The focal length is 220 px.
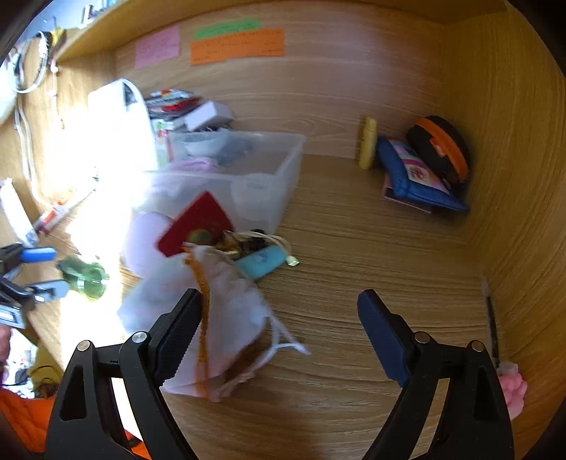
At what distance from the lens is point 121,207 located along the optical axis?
28.5 centimetres

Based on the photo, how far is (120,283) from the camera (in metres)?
0.181

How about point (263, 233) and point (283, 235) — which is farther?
point (283, 235)

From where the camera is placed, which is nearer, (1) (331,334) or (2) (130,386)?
(2) (130,386)

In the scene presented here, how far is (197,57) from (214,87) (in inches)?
3.54

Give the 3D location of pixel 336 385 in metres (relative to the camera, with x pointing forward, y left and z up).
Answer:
(0.121, -0.039, -0.105)

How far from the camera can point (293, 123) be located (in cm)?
40.4

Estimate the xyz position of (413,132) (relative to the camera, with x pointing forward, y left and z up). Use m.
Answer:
(0.296, -0.230, 0.176)

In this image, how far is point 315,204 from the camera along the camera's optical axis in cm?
28.9

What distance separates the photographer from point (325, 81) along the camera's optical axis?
0.334 m

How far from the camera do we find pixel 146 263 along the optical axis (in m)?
0.167

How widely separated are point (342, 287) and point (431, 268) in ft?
0.374

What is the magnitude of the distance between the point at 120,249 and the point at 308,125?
39.5 cm

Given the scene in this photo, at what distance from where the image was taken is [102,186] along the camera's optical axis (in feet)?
1.174

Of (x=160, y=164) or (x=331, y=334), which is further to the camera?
(x=160, y=164)

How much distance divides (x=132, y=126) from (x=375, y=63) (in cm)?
48.5

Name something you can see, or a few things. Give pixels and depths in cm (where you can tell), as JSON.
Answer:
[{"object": "bin", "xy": [262, 170]}, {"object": "pouch", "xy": [226, 311]}, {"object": "red card", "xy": [196, 230], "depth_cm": 18.6}, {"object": "desk wall", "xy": [524, 212]}]

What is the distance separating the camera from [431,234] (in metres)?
0.243
